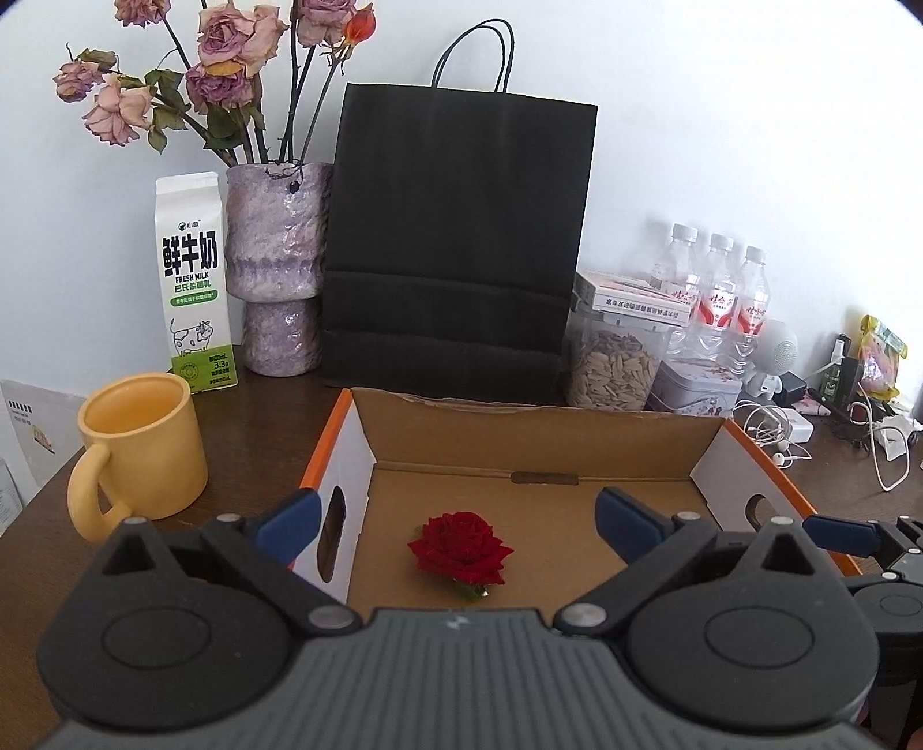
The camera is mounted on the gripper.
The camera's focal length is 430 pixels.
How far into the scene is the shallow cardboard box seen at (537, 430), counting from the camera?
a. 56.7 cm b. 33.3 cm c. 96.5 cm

b

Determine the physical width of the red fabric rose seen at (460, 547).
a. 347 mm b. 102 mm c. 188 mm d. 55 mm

d

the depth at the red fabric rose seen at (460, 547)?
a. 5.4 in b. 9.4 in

b

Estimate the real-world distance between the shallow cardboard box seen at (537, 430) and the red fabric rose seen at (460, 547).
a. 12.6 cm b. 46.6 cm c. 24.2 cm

a

